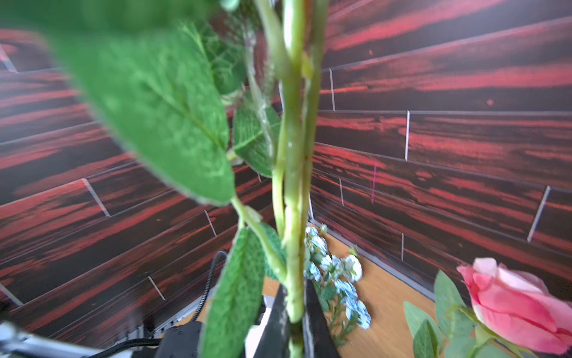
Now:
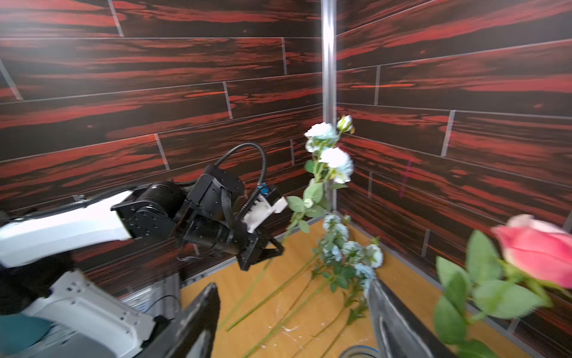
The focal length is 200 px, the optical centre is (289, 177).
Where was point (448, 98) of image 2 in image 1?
[403, 99]
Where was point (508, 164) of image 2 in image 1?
[470, 164]
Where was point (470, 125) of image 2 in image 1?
[427, 126]
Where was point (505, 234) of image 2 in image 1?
[471, 282]
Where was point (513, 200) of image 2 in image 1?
[479, 200]
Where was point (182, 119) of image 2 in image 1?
[116, 156]
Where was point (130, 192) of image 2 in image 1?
moved
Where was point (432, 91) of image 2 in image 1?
[386, 93]
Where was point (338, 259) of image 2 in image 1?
[317, 278]
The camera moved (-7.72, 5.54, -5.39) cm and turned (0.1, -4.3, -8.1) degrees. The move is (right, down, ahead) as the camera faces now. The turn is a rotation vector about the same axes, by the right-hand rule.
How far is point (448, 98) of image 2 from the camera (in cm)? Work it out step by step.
In image 1: (403, 99)
Lens distortion: small
With the camera's turn undone = (403, 99) rotated by (-0.1, 4.3, 8.1) degrees = (434, 114)
Disparity in y = 114 - 98 = 16 px
Pixels from centre = 114 - 177 = -63 px
Depth = (focal length * move down - pixels from centre * move ahead) / disparity = (200 * 5.54 - (-63) * (-5.39)) / 16 = (1108 - 339.57) / 16 = 768.43 / 16 = 48.0 cm
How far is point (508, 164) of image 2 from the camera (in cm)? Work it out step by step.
In image 1: (470, 164)
Lens distortion: small
With the camera's turn undone = (470, 164) rotated by (-0.1, 4.3, 8.1) degrees = (499, 192)
Disparity in y = 192 - 164 = 28 px
Pixels from centre = 192 - 177 = 15 px
Depth = (focal length * move down - pixels from centre * move ahead) / disparity = (200 * 5.54 - 15 * (-5.39)) / 28 = (1108 - (-80.85)) / 28 = 1188.85 / 28 = 42.5 cm
